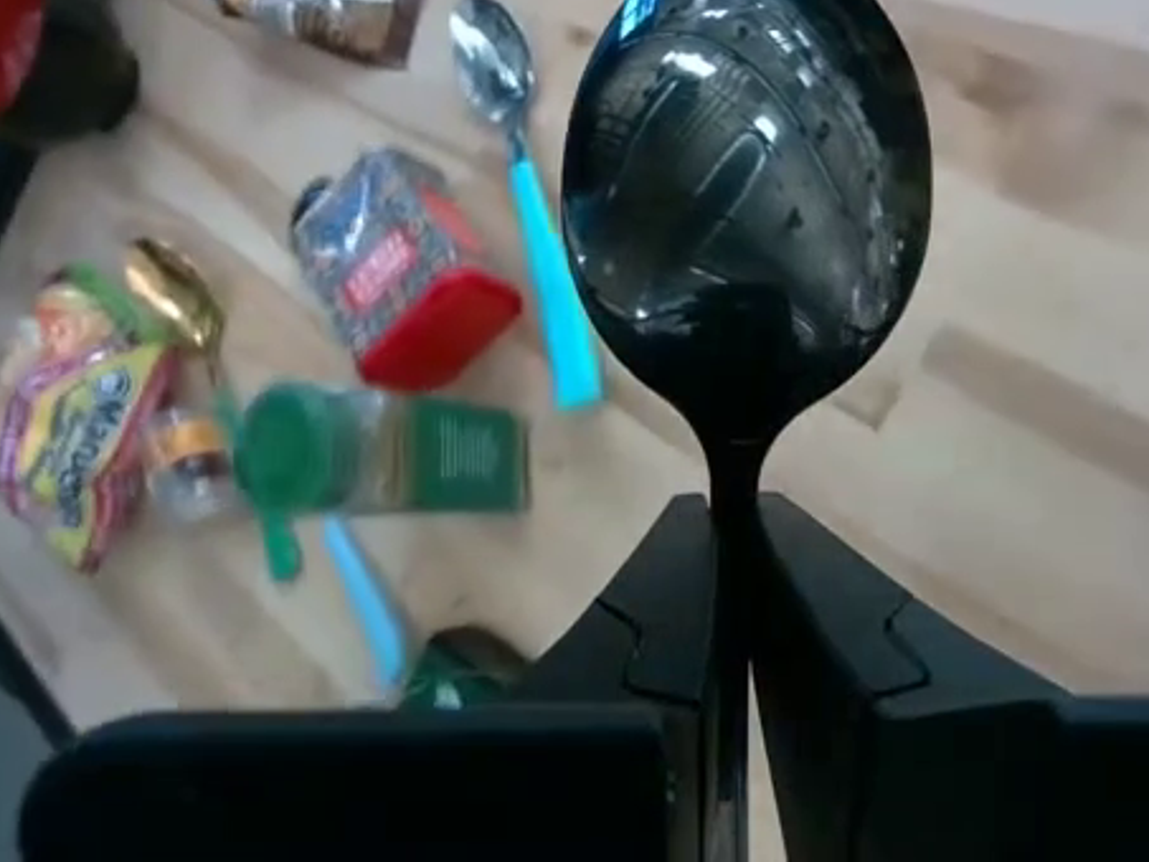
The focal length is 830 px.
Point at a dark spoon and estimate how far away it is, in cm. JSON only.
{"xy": [746, 166], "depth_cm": 9.0}
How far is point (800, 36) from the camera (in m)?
0.092
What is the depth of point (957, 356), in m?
0.274
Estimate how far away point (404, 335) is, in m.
0.322
